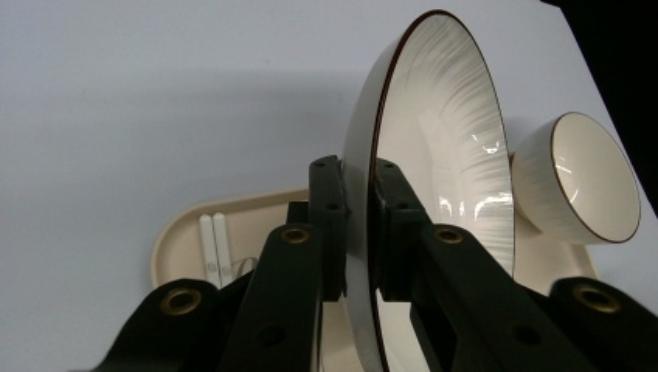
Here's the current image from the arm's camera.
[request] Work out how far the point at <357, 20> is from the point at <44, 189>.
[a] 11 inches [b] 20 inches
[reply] a
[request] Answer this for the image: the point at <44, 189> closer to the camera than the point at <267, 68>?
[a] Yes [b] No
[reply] a
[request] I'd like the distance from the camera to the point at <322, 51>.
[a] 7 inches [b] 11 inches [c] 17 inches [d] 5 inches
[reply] b
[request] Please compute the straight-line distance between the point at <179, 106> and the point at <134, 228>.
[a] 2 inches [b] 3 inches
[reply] b
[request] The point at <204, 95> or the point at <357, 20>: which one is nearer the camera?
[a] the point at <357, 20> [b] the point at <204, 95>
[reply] b
